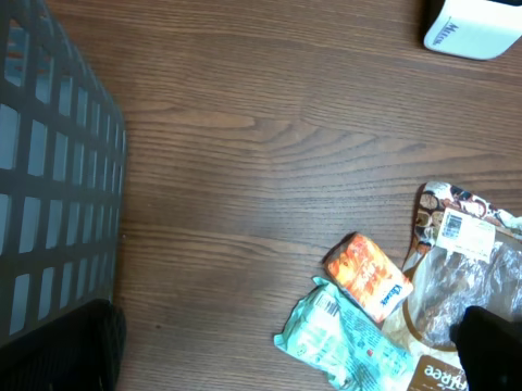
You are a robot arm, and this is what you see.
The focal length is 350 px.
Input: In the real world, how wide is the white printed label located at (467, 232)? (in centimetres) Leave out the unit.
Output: 5.0
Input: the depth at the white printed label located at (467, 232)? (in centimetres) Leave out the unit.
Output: 34.2
